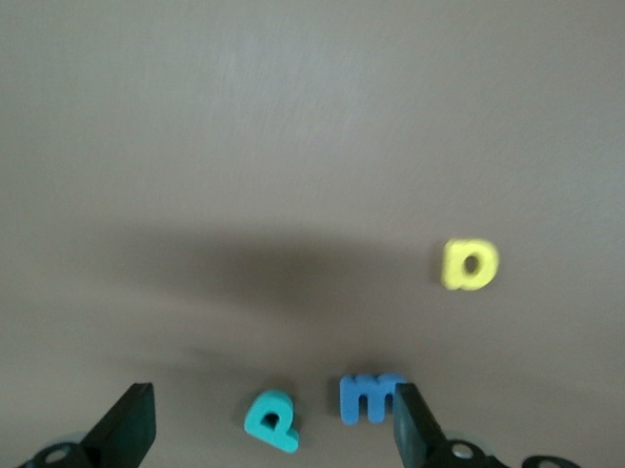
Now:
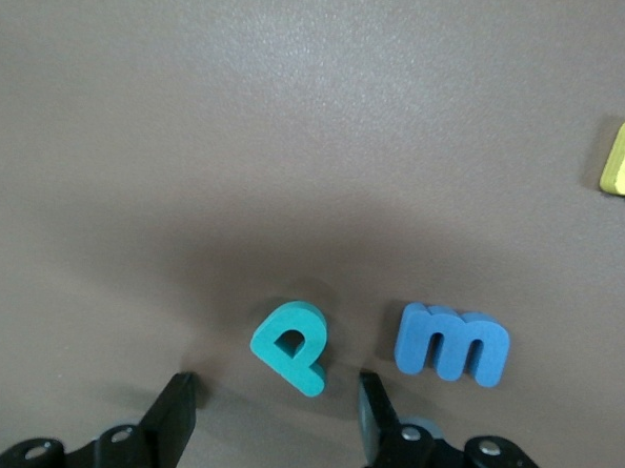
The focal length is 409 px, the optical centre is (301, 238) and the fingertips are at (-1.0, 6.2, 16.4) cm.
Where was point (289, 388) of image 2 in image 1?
[275, 450]
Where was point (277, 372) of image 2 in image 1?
[265, 442]
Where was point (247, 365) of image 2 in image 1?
[244, 441]
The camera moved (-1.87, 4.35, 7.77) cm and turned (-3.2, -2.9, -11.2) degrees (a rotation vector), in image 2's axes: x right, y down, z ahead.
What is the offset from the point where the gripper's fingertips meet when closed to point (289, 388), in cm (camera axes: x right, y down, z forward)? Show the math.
Same point in image 1: (275, 450)
Lens distortion: small
Without the rotation = (275, 450) rotated by (3.2, 2.9, 11.2) degrees = (259, 414)
Parallax in x = 259 − 289 = -30 px
Pixels from centre = 259 − 301 = -42 px
Depth = (focal length × move right − pixels from centre × move ahead) / parallax = (409 × (-1.87) − (-42) × 7.77) / (-30) = (-764.83 − (-326.34)) / (-30) = -438.49 / (-30) = 14.6 cm
Right of the camera = (x − centre x) × depth / focal length = (289 − 301) × 14.6 / 409 = -0.4 cm
Down from the camera = (y − centre y) × depth / focal length = (388 − 238) × 14.6 / 409 = 5.4 cm
Offset = (right, down, depth) − fingertips = (-0.4, 5.4, 14.6) − (-1.0, 6.2, 16.4) = (0.6, -0.8, -1.8) cm
Between the fingers? yes
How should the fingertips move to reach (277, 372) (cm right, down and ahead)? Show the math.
Same point in image 1: (265, 442)
Lens distortion: small
Without the rotation = (265, 442) rotated by (3.2, 2.9, 11.2) degrees = (251, 405)
Parallax in y = 405 − 372 = 33 px
Pixels from centre = 405 − 238 = 167 px
Depth = (focal length × move down − pixels from centre × move ahead) / parallax = (409 × 4.35 − 167 × 7.77) / 33 = (1779.15 − 1297.59) / 33 = 481.56 / 33 = 14.6 cm
Right of the camera = (x − centre x) × depth / focal length = (277 − 301) × 14.6 / 409 = -0.9 cm
Down from the camera = (y − centre y) × depth / focal length = (372 − 238) × 14.6 / 409 = 4.8 cm
Offset = (right, down, depth) − fingertips = (-0.9, 4.8, 14.6) − (-1.0, 6.2, 16.4) = (0.1, -1.4, -1.8) cm
Between the fingers? maybe
